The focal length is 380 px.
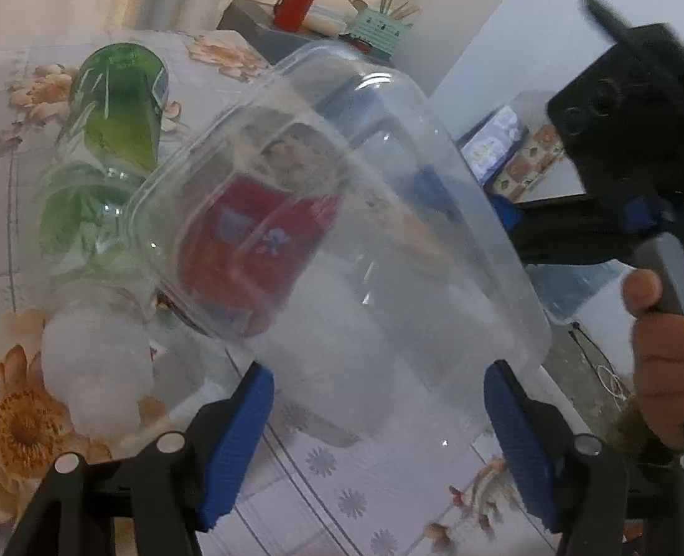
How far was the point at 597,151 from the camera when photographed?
13.3 cm

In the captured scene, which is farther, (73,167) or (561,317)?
(561,317)

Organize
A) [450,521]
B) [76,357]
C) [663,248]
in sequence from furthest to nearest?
[450,521] → [663,248] → [76,357]

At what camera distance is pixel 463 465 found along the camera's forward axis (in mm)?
179

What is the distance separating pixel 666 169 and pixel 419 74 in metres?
1.253

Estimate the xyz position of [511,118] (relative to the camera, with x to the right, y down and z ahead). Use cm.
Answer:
(69.0, -66.0, 136.6)

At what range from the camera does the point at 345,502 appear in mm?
141

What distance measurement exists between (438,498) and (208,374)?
12.2 centimetres

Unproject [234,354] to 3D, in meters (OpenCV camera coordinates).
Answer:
(-0.048, 0.034, 0.164)

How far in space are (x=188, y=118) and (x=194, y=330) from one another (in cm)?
18.6

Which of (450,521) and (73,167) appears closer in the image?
(73,167)

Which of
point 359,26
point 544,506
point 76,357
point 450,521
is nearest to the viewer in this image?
point 544,506

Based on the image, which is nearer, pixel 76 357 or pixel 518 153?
pixel 76 357

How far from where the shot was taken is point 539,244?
18.0 centimetres

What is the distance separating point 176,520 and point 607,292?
1.624 m

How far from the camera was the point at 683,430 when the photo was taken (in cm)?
12.3

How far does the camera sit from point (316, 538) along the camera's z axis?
0.410ft

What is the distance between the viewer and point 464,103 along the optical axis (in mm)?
1273

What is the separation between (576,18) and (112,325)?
172.1cm

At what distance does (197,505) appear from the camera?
0.219ft

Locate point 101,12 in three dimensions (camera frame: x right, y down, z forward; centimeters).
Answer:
(-60.4, -63.5, 62.2)

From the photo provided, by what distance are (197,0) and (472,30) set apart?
0.842 m

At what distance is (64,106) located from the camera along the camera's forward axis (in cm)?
20.3
